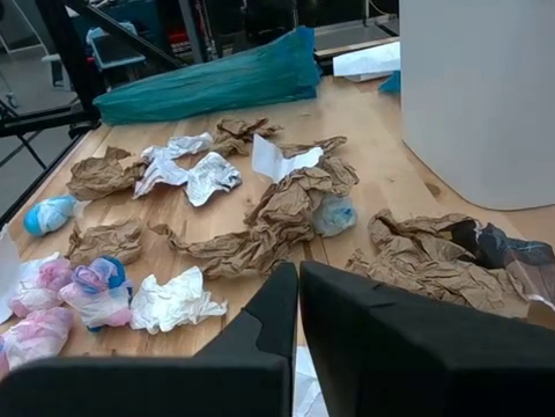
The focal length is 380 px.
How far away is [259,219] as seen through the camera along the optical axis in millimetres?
316

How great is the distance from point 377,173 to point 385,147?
5.9cm

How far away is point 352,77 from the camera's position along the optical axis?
2.154ft

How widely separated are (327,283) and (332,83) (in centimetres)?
64.3

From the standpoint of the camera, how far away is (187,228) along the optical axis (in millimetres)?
387

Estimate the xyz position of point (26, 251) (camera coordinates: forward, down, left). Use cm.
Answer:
(39.7, 4.8, 27.7)

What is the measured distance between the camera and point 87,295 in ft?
0.898

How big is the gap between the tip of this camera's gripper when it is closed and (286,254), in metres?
0.217

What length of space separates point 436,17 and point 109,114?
0.567 m

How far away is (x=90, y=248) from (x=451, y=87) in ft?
1.206

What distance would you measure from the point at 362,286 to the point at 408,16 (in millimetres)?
379

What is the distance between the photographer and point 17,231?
17.03 inches

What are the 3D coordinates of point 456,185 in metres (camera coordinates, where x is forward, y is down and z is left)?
(0.366, -0.022, -0.171)

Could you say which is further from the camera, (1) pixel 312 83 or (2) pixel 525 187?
(1) pixel 312 83

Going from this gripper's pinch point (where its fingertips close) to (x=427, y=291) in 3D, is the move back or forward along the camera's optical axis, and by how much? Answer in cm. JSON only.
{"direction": "forward", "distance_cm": 12.8}

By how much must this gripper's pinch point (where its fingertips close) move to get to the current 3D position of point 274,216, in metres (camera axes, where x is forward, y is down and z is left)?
(0.204, -0.013, 0.008)

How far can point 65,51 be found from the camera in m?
0.666

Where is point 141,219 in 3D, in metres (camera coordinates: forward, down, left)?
(0.414, 0.012, 0.153)

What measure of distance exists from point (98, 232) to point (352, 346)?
1.234 feet

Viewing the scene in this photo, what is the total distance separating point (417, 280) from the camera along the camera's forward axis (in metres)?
0.246

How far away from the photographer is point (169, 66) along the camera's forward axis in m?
0.702

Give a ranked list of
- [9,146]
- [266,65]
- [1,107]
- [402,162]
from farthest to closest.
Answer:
[9,146], [1,107], [266,65], [402,162]

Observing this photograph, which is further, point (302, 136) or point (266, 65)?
point (266, 65)

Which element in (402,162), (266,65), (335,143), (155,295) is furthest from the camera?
(266,65)

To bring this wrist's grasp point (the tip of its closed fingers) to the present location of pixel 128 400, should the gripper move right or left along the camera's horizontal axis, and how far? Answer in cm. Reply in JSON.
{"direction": "left", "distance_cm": 2.0}

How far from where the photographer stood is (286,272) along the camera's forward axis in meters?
0.097

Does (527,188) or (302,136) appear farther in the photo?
(302,136)
